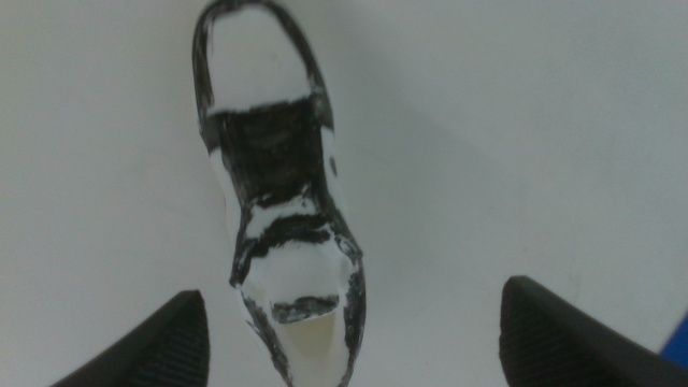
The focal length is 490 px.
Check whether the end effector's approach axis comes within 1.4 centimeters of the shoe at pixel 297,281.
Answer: No.
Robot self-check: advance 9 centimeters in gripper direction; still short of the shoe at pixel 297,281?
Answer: No.
